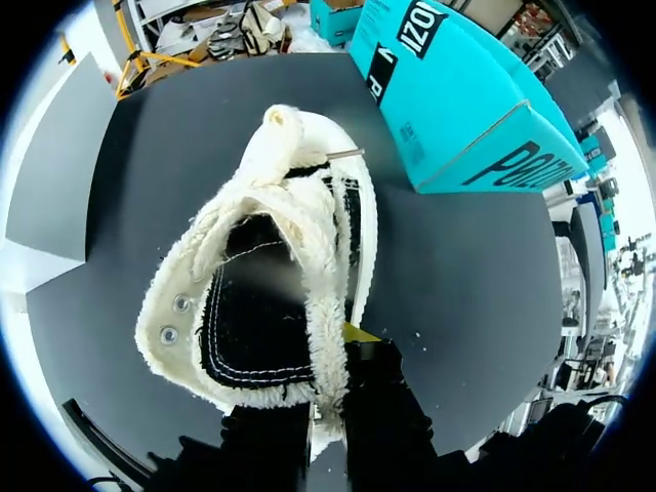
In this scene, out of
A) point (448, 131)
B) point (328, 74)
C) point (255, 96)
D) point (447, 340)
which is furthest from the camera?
point (328, 74)

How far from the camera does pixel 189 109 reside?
192 mm

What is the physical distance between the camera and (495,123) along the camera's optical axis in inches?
3.80

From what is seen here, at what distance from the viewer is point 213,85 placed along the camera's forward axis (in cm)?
20.5

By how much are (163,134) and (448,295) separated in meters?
0.377

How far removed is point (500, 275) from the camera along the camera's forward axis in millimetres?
221

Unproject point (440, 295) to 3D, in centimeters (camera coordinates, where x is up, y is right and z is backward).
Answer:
(-5.4, 11.4, -19.8)

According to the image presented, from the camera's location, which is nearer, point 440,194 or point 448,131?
point 448,131

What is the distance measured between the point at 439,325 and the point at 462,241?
10.0 centimetres

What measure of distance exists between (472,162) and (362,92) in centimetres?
17.8

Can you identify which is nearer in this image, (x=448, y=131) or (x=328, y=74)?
(x=448, y=131)

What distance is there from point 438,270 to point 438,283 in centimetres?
1.4

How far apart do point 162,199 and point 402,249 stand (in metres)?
0.246

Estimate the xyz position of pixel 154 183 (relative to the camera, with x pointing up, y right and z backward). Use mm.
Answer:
(64, -186, -168)

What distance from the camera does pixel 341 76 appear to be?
0.240m

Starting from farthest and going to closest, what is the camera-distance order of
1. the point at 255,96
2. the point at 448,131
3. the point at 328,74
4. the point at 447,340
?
1. the point at 328,74
2. the point at 255,96
3. the point at 447,340
4. the point at 448,131

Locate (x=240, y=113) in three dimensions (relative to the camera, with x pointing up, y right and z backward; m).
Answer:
(0.150, -0.102, -0.201)

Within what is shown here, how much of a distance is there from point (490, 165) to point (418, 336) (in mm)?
181

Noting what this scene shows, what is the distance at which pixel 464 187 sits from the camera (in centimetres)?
21.1

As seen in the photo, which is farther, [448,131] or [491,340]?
[491,340]

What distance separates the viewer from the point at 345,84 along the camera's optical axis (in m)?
0.237

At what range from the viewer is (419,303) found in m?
0.192

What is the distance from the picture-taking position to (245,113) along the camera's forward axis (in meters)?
0.202
